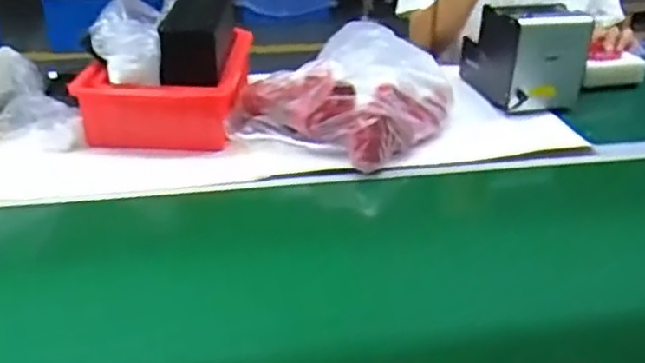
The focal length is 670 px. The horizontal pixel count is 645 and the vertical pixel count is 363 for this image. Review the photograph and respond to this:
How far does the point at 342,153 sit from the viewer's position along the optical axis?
0.874 meters

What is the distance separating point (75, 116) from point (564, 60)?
711mm

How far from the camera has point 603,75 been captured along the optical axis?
119.3 cm

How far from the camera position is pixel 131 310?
1.134 m

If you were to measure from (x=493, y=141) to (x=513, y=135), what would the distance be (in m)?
0.032

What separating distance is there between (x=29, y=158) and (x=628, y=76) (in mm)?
981

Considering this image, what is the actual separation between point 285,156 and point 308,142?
0.037 meters

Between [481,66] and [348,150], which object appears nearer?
[348,150]

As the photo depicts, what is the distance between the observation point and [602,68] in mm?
1189

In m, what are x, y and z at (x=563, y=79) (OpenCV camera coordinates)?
(0.369, -0.156, 1.029)

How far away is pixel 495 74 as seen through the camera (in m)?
1.061

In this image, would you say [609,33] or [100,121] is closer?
[100,121]

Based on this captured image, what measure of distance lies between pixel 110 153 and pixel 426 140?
0.425m

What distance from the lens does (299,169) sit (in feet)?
2.847

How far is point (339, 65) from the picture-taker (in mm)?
894

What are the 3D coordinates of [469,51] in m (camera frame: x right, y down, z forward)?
(0.249, -0.220, 1.137)

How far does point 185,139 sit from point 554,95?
1.837 ft

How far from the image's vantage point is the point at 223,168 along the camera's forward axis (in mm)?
858

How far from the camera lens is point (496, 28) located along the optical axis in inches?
41.10

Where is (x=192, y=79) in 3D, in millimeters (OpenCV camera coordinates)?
(-177, -138, 910)

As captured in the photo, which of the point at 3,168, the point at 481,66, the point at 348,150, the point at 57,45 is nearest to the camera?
the point at 3,168

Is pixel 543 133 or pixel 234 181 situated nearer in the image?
pixel 234 181

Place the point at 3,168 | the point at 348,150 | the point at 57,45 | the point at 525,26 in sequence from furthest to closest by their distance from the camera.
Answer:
the point at 57,45, the point at 525,26, the point at 348,150, the point at 3,168
